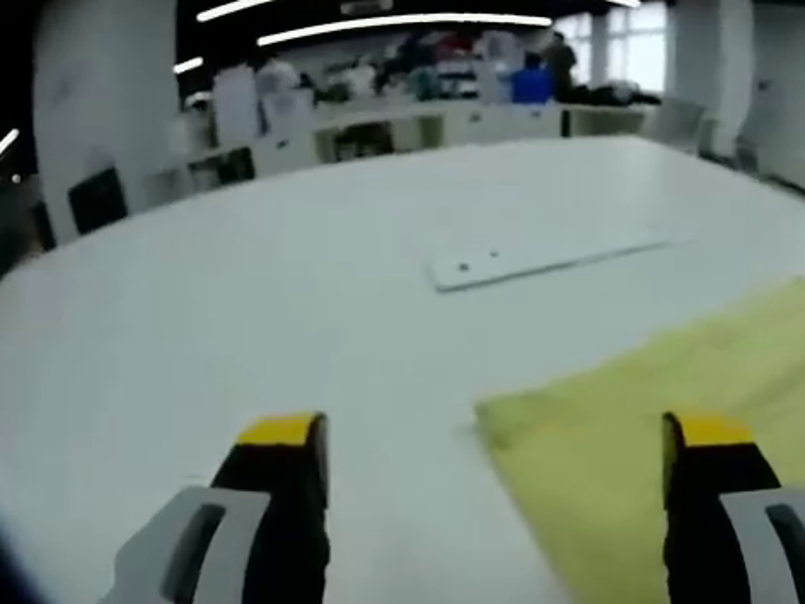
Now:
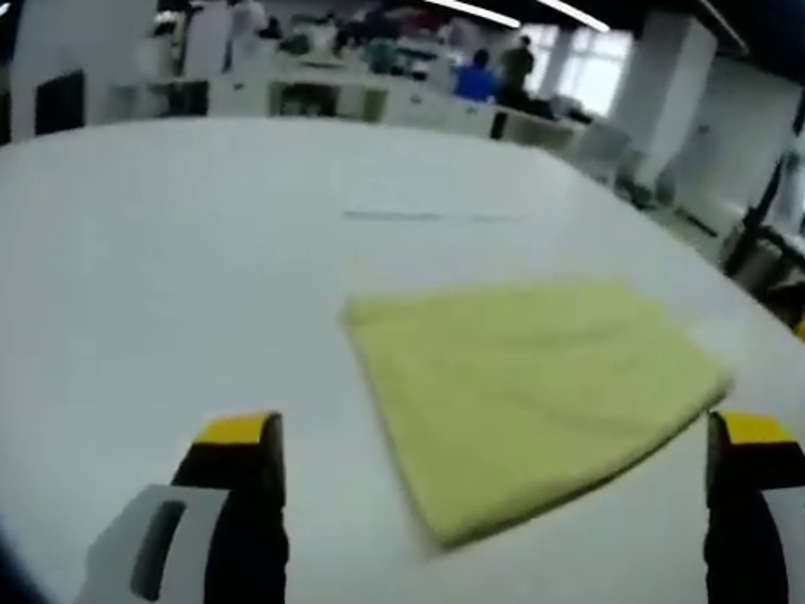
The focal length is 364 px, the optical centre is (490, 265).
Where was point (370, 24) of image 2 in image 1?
[405, 57]
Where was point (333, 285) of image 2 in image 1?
[447, 461]
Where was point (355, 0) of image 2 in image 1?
[383, 38]
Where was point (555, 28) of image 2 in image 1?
[587, 15]
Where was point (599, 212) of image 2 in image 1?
[742, 202]
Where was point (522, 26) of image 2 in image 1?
[554, 22]
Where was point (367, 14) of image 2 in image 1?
[399, 48]
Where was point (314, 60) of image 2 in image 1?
[358, 104]
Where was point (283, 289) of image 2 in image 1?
[354, 485]
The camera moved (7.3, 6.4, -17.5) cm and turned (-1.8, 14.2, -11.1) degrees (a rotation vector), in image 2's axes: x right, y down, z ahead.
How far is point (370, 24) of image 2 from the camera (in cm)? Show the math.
Same point in image 1: (405, 57)
Lens distortion: too large to triangulate
Depth ≈ 474.8 cm
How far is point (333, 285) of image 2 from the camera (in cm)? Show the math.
Same point in image 1: (447, 461)
Lens distortion: too large to triangulate
Depth ≈ 32.8 cm
